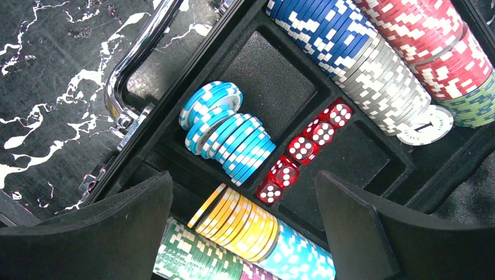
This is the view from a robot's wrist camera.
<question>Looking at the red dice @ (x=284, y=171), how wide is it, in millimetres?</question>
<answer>20</answer>
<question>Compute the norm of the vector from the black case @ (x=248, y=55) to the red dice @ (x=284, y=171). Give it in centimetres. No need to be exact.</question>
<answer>9</answer>
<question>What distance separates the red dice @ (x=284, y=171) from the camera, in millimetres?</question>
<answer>188</answer>
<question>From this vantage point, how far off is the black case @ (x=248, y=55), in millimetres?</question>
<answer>175</answer>
